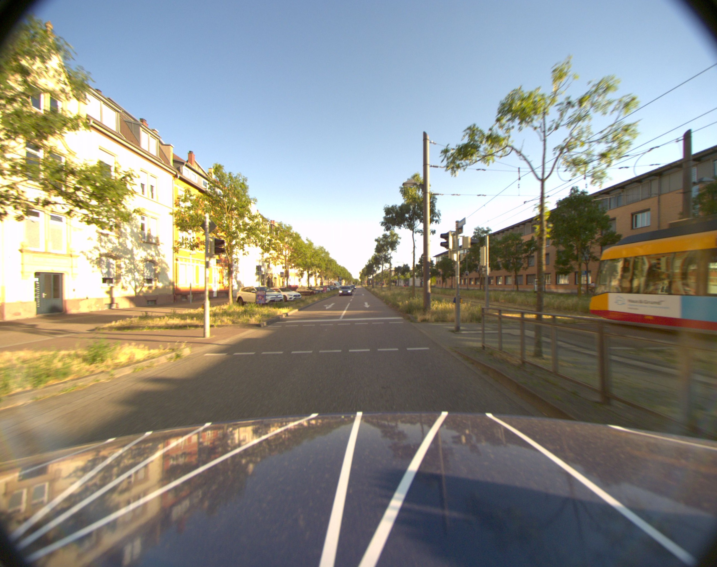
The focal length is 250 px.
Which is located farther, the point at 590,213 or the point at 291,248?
the point at 291,248

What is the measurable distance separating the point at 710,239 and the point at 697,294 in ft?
4.92

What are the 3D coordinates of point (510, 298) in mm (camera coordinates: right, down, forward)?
(12224, 996, 20462)

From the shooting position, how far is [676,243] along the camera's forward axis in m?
7.28

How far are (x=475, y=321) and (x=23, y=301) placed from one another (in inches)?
854

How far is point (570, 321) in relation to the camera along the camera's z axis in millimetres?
10639

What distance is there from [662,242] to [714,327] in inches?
106

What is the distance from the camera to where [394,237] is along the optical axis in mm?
30092

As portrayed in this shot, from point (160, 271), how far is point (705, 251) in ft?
99.1

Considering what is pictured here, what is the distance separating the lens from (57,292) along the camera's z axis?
14.4 m

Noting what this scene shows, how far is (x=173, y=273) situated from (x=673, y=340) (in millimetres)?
30436

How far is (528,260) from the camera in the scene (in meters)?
49.5

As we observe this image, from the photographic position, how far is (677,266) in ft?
26.7

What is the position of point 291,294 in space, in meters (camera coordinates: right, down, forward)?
(-6.69, 0.81, 24.66)

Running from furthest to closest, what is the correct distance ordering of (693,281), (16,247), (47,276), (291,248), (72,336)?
(291,248) > (47,276) > (16,247) > (72,336) > (693,281)

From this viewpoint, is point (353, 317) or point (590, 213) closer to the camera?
point (353, 317)

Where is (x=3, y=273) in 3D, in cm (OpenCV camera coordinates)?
(-1700, -59, 1202)

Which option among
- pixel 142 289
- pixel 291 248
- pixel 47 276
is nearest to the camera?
pixel 47 276

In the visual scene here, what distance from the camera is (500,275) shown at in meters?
59.3

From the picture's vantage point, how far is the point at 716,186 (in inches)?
679

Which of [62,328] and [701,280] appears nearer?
[701,280]

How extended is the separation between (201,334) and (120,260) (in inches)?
571

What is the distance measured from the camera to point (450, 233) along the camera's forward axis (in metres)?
7.88
